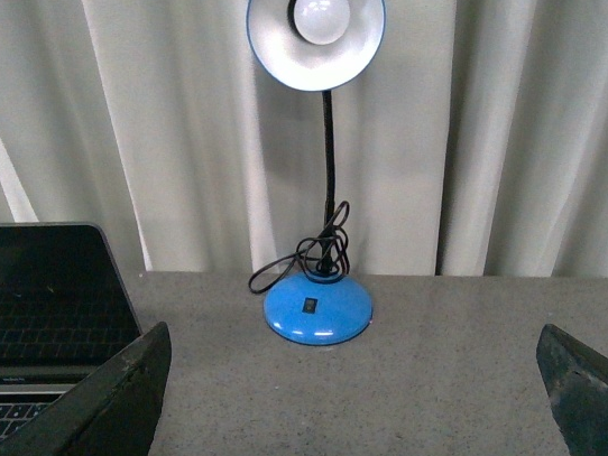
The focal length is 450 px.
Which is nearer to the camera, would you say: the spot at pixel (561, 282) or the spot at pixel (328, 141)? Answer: the spot at pixel (328, 141)
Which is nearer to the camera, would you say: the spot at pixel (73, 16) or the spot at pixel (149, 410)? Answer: the spot at pixel (149, 410)
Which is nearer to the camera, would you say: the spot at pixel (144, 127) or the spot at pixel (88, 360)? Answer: the spot at pixel (88, 360)
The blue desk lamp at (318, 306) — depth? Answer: about 54.0 centimetres
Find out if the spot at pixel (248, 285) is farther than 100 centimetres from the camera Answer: nope
